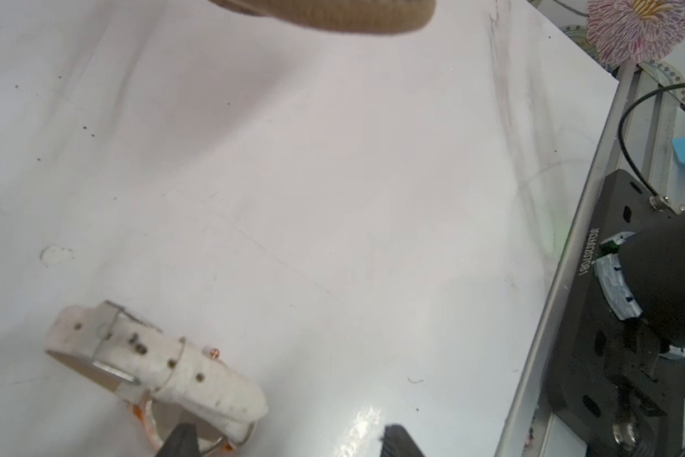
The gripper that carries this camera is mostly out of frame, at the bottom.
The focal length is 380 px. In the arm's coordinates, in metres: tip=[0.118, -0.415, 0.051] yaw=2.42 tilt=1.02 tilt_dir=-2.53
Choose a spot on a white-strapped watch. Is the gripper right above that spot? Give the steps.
White-strapped watch: at (159, 369)
Spot straight below the gripper: (264, 453)
Gap right in the image: about -0.037 m
Gap up in the image: about 0.014 m
Image right, in the arm's axes = (cos(yaw), sin(yaw)) = (cos(2.42), sin(2.42)) = (-0.751, 0.661)
Image up, in the arm's axes = (-sin(yaw), cos(yaw)) = (-0.661, -0.751)
Move = gap right * image right + gap up * image up = -0.037 * (-0.751, 0.661) + 0.014 * (-0.661, -0.751) = (0.019, -0.035) m
New position = tip + move = (0.118, -0.415) + (0.019, -0.035) = (0.137, -0.450) m
Distance to move = sqrt(0.019^2 + (-0.035)^2) = 0.040 m
Lined up (within 0.02 m)? 0.040 >= 0.02, so no
